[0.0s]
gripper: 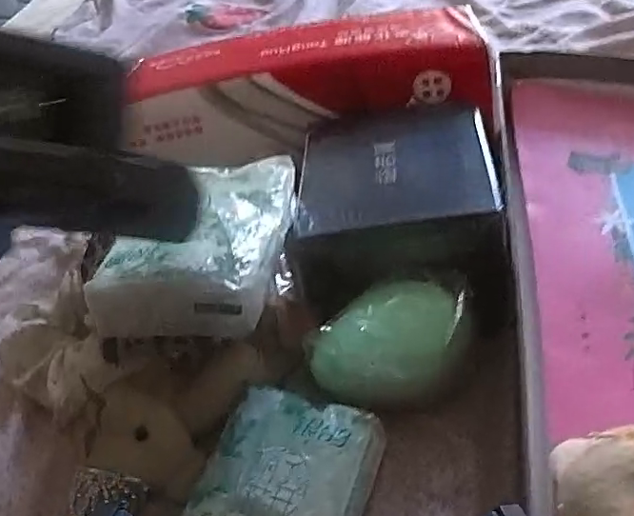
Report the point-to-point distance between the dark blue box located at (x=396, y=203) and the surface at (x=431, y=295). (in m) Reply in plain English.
A straight line from the dark blue box located at (x=396, y=203) to the surface at (x=431, y=295) would be 0.035m long.
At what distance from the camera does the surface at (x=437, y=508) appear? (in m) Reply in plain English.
From the viewpoint of this photo, the surface at (x=437, y=508) is 0.180m away.
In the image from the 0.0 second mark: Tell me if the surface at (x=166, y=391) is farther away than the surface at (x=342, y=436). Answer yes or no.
Yes.
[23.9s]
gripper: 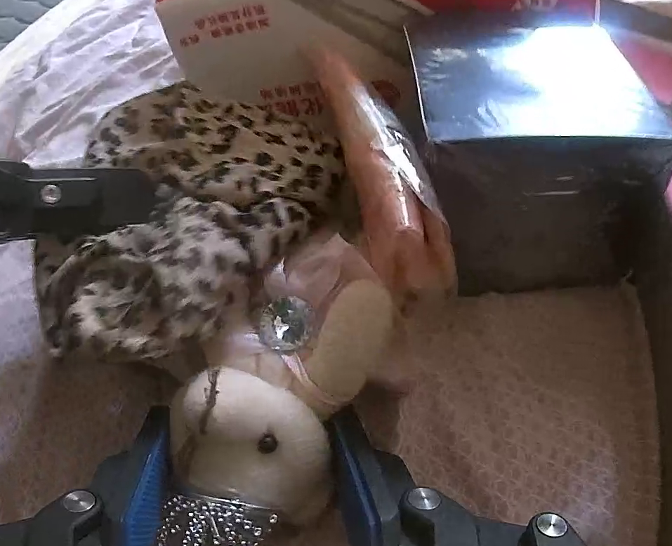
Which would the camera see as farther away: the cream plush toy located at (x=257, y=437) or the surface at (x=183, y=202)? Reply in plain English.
From the camera's viewpoint, the farther of the cream plush toy located at (x=257, y=437) and the surface at (x=183, y=202) is the surface at (x=183, y=202).
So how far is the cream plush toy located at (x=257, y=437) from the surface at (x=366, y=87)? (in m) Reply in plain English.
The cream plush toy located at (x=257, y=437) and the surface at (x=366, y=87) sit about 0.111m from each other.
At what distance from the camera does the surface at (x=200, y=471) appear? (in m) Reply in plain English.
Along the camera's viewing axis, the surface at (x=200, y=471) is 0.094m out.
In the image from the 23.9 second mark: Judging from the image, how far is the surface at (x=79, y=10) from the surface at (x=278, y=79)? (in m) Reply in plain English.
Measured in 3D, the distance from the surface at (x=79, y=10) to the surface at (x=278, y=79) is 0.488m.
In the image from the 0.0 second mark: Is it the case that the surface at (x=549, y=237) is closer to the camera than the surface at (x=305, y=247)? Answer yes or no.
No.
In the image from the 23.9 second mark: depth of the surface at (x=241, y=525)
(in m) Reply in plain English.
Seen from the camera, the surface at (x=241, y=525) lies at a depth of 0.093m.
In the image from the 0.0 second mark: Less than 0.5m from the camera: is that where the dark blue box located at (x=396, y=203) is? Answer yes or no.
Yes.
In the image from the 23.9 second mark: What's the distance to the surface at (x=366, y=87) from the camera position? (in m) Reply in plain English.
The distance between the lens and the surface at (x=366, y=87) is 0.134m.
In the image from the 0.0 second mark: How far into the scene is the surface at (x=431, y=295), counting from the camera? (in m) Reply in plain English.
The range from the camera to the surface at (x=431, y=295) is 0.200m.
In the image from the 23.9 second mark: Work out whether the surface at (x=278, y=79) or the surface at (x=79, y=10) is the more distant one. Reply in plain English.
As for the surface at (x=278, y=79) and the surface at (x=79, y=10), the farther away is the surface at (x=79, y=10).
